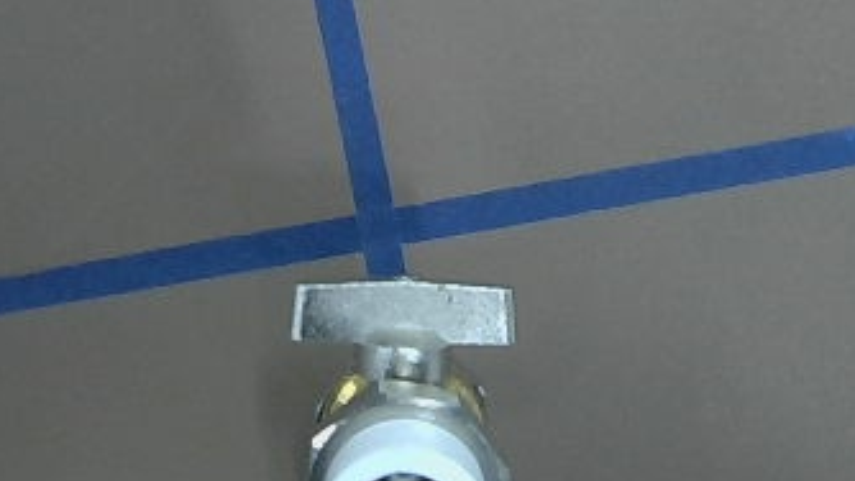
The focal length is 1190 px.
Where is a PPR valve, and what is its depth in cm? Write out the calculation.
Location: (400, 451)
Edges: (311, 450), (490, 440)
Size in the image = sqrt((490 - 311)**2 + (450 - 440)**2) = 179 px
Real size ~ 3.6 cm
Depth = focal length * real size / size in the image = 1190 * 3.6 / 179 = 23.9 cm
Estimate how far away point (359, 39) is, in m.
0.320
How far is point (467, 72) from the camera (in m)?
0.318
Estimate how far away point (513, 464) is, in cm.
31.6
